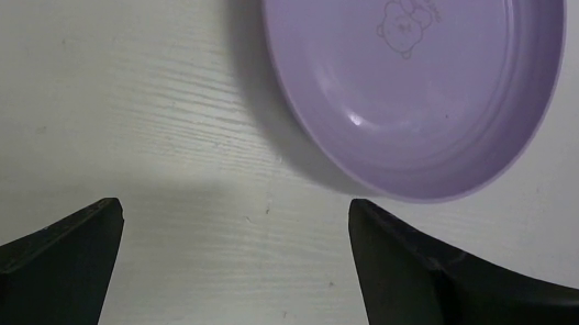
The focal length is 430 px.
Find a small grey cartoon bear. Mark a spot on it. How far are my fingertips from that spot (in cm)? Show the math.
Where the fingertips would meet: at (240, 209), depth ≈ 14.9 cm
Small grey cartoon bear: at (407, 19), depth ≈ 23.7 cm
Ahead = object depth - fingertip depth = 23.7 - 14.9 = 8.8 cm
Right of the fingertips ≈ 8.9 cm
Down from the fingertips ≈ -9.5 cm
Total distance = √(ahead² + right² + down²) = √(8.8² + 8.9² + (-9.5)²) = 15.7 cm
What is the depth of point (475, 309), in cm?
6.9
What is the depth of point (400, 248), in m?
0.102
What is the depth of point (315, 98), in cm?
21.8
